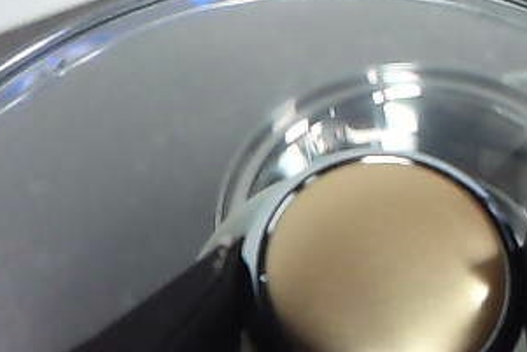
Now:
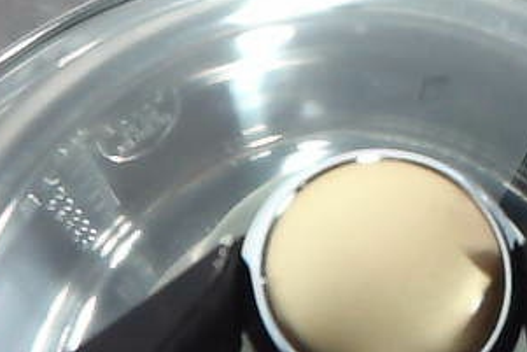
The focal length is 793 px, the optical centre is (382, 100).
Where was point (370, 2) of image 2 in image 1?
[435, 84]
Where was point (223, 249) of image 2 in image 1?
on the gripper
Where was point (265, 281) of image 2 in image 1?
moved
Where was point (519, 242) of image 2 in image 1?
on the gripper
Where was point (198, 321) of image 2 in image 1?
on the gripper
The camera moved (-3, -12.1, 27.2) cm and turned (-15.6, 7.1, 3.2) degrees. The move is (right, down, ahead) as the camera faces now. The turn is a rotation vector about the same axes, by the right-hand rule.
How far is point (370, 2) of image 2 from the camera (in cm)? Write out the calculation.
Match in image 1: (435, 84)
Lens distortion: small
With the camera's turn undone = (435, 84) rotated by (15.6, -7.1, -3.2) degrees = (329, -139)
Shift in y = -139 − 2 = -141 px
Pixels from centre = -139 − 100 = -239 px
Depth = (focal length × move down − pixels from centre × move ahead) / shift = (793 × (-12.1) − (-239) × 27.2) / (-141) = (-9595.3 − (-6500.8)) / (-141) = -3094.5 / (-141) = 21.9 cm
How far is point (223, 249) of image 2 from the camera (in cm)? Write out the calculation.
Match in image 1: it moves with the camera, so can't triangulate
Depth by eye ≈ 12.3 cm
